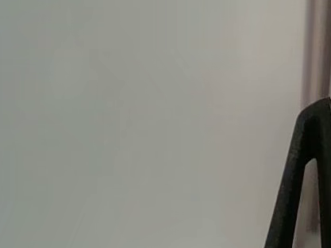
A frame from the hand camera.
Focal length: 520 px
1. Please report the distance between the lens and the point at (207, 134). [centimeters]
Around 59.3cm.
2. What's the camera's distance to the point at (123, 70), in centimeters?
The camera is 42.8cm from the point at (123, 70).
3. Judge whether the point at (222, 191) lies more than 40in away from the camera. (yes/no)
No.
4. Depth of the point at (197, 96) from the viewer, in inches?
It's 21.8in away.
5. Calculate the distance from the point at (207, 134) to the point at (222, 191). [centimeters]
Close to 11.9cm.
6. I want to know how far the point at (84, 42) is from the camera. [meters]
Looks like 0.383m.
